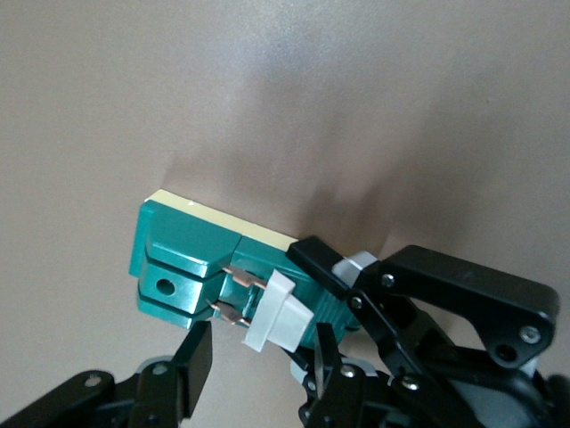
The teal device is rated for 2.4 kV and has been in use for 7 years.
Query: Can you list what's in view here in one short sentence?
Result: A teal device with a white part and metal pieces, black gripper fingers, and a plain surface behind them.
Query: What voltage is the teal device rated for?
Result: 2.4 kV
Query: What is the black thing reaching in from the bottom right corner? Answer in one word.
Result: Gripper
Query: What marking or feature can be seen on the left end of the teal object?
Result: A dark round hole
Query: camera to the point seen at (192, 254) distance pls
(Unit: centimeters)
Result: 15.0 cm
